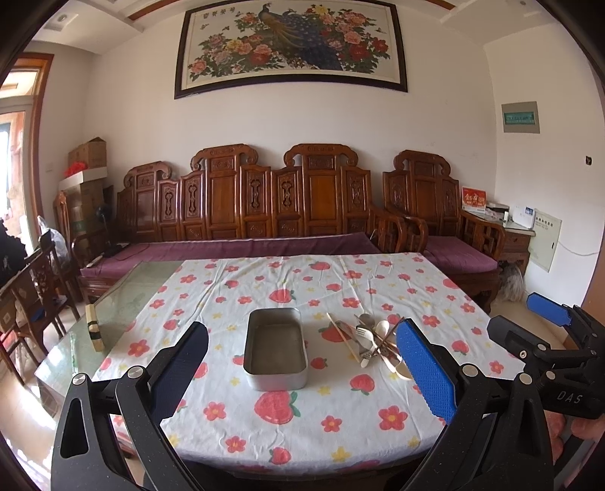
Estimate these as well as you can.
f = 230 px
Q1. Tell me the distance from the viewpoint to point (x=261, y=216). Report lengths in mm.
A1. About 1579mm.

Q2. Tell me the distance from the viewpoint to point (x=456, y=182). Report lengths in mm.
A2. About 1538mm.

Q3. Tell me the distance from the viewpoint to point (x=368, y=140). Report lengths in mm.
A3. About 1507mm.

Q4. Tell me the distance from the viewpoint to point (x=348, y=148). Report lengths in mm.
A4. About 1492mm.

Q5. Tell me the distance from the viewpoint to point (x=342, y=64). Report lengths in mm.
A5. About 1259mm.

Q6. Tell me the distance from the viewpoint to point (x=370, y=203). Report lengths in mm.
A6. About 1564mm.

